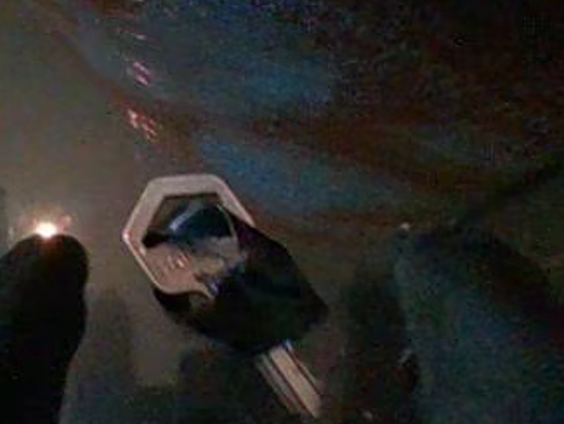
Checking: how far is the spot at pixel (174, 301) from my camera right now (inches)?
4 inches
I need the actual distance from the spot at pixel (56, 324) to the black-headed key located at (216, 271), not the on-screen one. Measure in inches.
1 inch
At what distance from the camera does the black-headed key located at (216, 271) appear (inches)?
4 inches
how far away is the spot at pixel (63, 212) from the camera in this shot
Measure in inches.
5 inches
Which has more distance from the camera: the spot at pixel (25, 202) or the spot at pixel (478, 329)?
The spot at pixel (25, 202)
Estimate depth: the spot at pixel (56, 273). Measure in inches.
4 inches
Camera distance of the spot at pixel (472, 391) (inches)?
3 inches
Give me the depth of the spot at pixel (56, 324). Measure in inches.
4 inches
